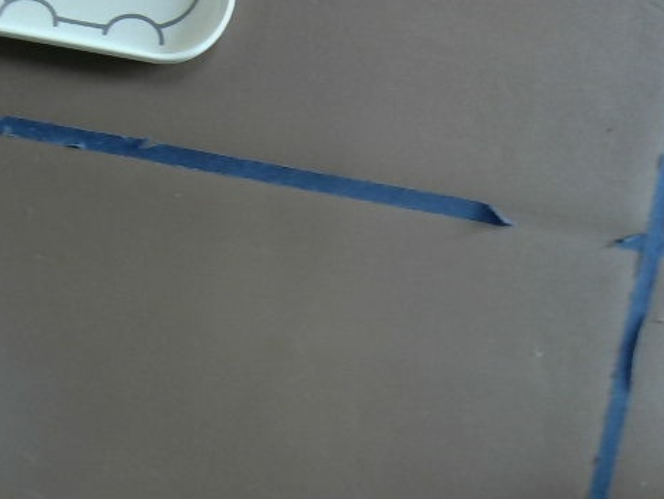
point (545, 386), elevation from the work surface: 0 cm
